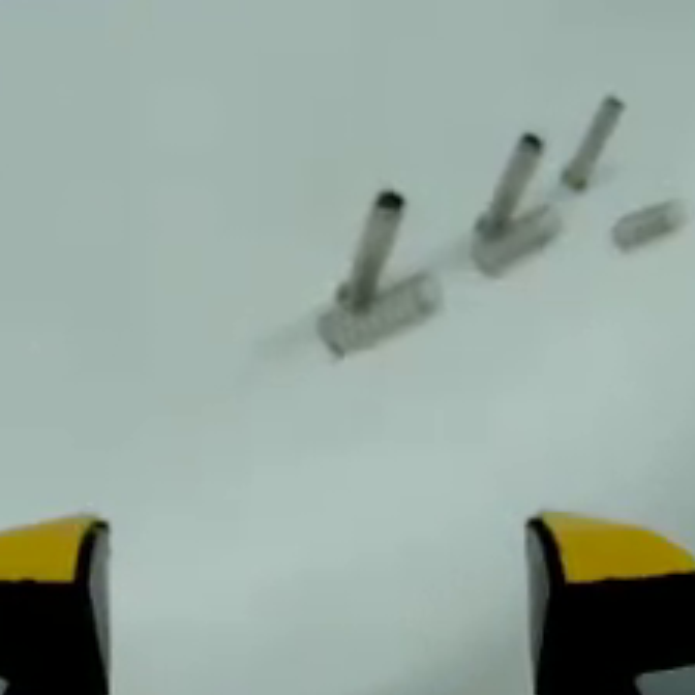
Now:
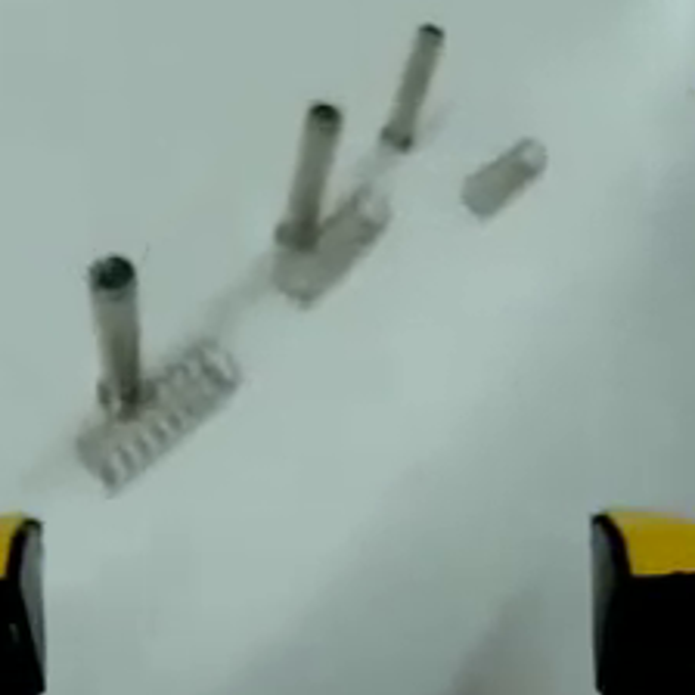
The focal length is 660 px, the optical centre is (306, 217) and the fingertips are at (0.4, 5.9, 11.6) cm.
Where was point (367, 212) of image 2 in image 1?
[543, 224]
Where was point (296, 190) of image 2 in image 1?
[498, 193]
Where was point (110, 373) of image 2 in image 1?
[352, 279]
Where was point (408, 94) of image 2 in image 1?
[587, 148]
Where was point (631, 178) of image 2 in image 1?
out of view
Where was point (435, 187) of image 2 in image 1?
[595, 221]
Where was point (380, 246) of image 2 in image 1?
[547, 252]
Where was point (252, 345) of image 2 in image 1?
[449, 292]
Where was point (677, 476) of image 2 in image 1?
out of view
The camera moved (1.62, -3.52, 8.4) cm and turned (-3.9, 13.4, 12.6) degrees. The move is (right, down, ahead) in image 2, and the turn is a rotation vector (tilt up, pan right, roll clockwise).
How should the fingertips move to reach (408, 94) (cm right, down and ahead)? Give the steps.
In image 1: (587, 148)
Lens distortion: too large to triangulate
Depth ≈ 27.3 cm
Right of the camera = (x − centre x) × depth ÷ focal length = (408 − 306) × 27.3 ÷ 660 = 4.2 cm
Down from the camera = (y − centre y) × depth ÷ focal length = (94 − 217) × 27.3 ÷ 660 = -5.1 cm
Offset = (right, down, depth) − fingertips = (4.2, -5.1, 27.3) − (0.4, 5.9, 11.6) = (3.8, -11.0, 15.7) cm
Would the fingertips close on that exact spot? no
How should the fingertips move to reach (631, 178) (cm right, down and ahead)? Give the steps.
In image 1: out of view, so can't triangulate
Depth ≈ 31.2 cm
Right of the camera ≈ 16.8 cm
Down from the camera ≈ -2.0 cm
Offset = (right, down, depth) − fingertips = (16.8, -2.0, 31.2) − (0.4, 5.9, 11.6) = (16.4, -7.9, 19.6) cm
Would the fingertips close on that exact spot? no
